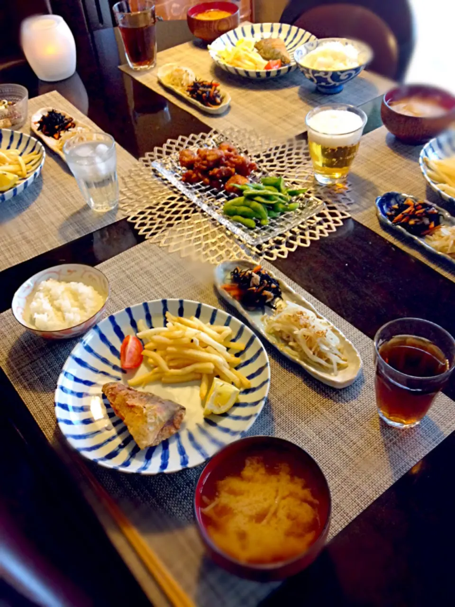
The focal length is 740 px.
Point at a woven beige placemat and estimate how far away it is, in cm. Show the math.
Position in the image: (258, 95)
Edges: (120, 66), (389, 88)
Size in the image = √((389 − 120)² + (88 − 66)²) = 270 px
True size ≈ 45.6 cm
Distance = focal length × true size / size in the image = 740 × 45.6 / 270 = 125.0 cm
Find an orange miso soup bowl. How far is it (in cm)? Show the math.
Position in the image: (264, 511)
Edges: (247, 437), (279, 578)
Size in the image = √((279 − 247)² + (578 − 437)²) = 145 px
True size ≈ 12.1 cm
Distance = focal length × true size / size in the image = 740 × 12.1 / 145 = 61.8 cm
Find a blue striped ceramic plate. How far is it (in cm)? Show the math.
Position in the image: (110, 428)
Edges: (55, 407), (268, 379)
Size in the image = √((268 − 55)² + (407 − 379)²) = 215 px
True size ≈ 21.0 cm
Distance = focal length × true size / size in the image = 740 × 21.0 / 215 = 72.3 cm
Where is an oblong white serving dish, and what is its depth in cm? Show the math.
Position in the image: (275, 341)
Edges: (216, 267), (354, 380)
Size in the image = √((354 − 216)² + (380 − 267)²) = 178 px
True size ≈ 19.1 cm
Distance = focal length × true size / size in the image = 740 × 19.1 / 178 = 79.4 cm
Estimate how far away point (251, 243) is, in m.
0.93
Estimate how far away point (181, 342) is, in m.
0.75
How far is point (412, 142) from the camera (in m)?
1.08
